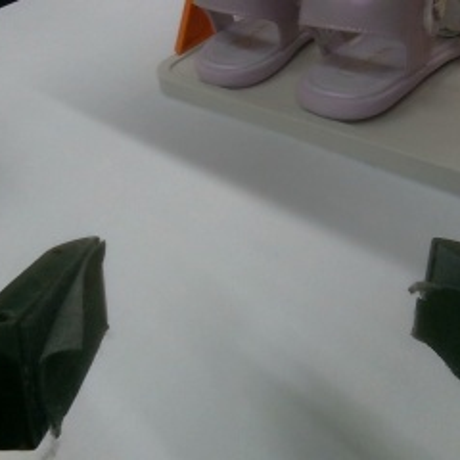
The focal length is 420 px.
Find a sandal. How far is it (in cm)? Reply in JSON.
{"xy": [255, 43], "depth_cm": 26.9}
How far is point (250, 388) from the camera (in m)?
0.143
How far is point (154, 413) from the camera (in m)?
0.142
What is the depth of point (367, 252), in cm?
17.5
